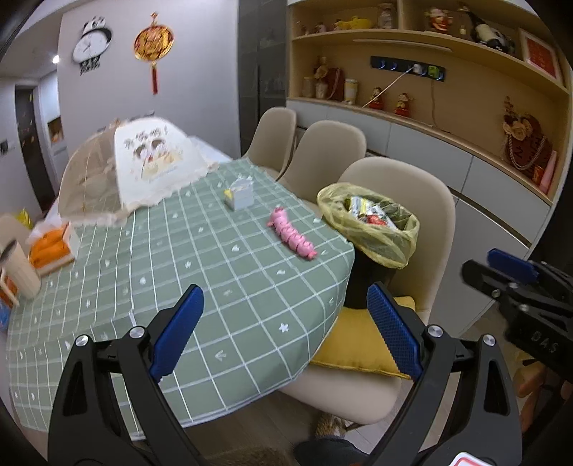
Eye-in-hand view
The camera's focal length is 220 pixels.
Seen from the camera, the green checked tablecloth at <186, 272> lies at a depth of 381 millimeters.
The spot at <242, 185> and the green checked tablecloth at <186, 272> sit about 249 millimeters from each other.
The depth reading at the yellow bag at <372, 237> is 438 millimeters.
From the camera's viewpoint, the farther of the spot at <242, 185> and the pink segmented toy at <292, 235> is the spot at <242, 185>.
